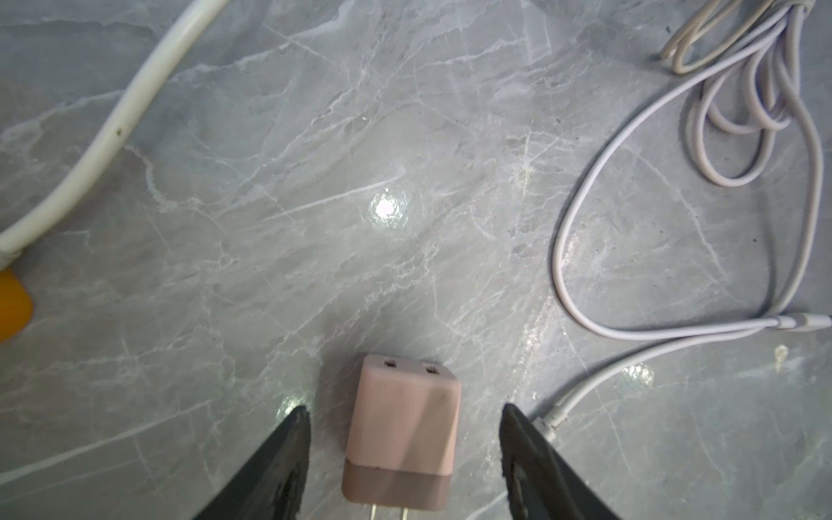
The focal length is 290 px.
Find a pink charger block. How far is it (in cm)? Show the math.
Location: (402, 433)
Opposite edges: (349, 433), (455, 447)
Apparent size = √((455 - 349)² + (447 - 433)²) = 107 px
True size ≈ 4.0 cm
Distance from the camera = focal length · true size / apparent size = 290 · 4.0 / 107 = 10.8 cm
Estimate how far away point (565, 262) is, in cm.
14.8
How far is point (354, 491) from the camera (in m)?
0.107
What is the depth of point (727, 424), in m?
0.153
